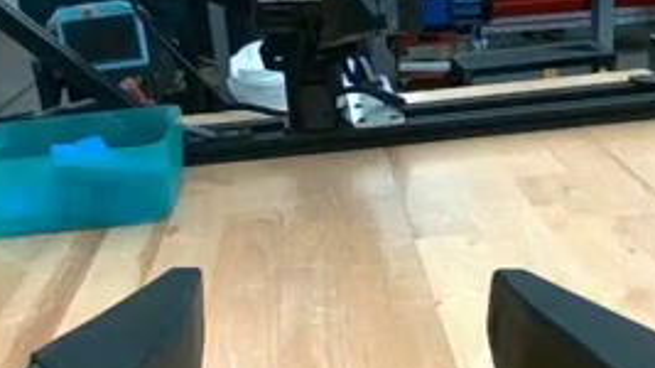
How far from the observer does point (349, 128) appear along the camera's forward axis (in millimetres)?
767

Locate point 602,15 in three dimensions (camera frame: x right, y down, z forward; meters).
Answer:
(1.126, -0.694, 3.311)

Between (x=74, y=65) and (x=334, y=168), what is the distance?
0.862 feet

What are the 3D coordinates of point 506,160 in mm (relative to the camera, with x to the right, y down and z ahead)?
(155, -21, 701)

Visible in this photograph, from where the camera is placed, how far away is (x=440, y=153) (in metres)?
0.730

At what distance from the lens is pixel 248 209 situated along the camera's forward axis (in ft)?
2.117

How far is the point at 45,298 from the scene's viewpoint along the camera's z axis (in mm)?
530

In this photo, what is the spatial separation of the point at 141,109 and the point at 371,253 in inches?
11.22

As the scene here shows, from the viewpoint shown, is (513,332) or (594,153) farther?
(594,153)

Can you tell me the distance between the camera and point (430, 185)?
662 mm

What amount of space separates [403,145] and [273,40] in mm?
159

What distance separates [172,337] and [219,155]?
692 millimetres

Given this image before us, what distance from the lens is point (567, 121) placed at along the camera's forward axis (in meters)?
0.770

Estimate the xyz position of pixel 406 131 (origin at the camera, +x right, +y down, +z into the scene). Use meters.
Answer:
(0.074, -0.051, 0.766)

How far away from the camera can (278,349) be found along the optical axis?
0.453m

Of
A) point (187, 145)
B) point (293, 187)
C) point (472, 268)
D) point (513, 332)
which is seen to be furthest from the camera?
point (187, 145)

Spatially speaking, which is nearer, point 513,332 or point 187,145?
point 513,332

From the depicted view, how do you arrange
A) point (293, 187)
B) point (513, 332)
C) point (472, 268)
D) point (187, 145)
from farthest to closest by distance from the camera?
point (187, 145)
point (293, 187)
point (472, 268)
point (513, 332)

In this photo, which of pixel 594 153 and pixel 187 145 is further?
pixel 187 145

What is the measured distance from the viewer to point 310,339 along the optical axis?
45.9cm

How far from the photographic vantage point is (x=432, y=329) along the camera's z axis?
46.0cm

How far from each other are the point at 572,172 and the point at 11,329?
0.444m
